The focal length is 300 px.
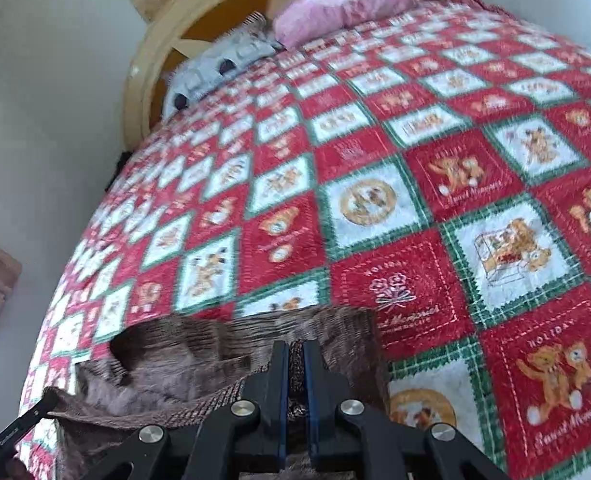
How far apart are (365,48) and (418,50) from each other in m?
0.18

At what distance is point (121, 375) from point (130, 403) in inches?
1.88

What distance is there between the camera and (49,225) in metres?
1.32

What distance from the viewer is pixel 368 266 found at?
0.22 meters

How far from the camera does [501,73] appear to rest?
0.30 m

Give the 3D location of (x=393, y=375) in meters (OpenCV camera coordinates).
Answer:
(0.059, 0.080, 0.158)

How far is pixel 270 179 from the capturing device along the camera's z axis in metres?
0.37

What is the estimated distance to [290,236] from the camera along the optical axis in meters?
0.28

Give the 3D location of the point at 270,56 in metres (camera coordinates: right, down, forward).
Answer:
(-0.093, -0.720, 0.998)

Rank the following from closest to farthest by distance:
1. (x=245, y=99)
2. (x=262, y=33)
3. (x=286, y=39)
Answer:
(x=245, y=99) → (x=286, y=39) → (x=262, y=33)

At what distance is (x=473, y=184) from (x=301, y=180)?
18.6 cm

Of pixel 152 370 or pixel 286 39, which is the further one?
pixel 286 39

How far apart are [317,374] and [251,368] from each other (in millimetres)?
127

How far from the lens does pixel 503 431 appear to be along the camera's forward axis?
101 millimetres

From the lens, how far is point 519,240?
167 millimetres

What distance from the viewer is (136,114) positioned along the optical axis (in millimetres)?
1436

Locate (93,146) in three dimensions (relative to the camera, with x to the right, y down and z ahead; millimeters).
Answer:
(-1316, -657, 1559)

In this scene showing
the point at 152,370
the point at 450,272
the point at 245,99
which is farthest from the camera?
the point at 245,99

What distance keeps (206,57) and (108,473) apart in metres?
1.39

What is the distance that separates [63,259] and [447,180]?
6.133 feet

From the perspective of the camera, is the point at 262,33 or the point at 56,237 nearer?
the point at 262,33

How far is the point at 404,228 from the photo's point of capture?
0.737 feet

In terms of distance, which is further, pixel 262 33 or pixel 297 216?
pixel 262 33
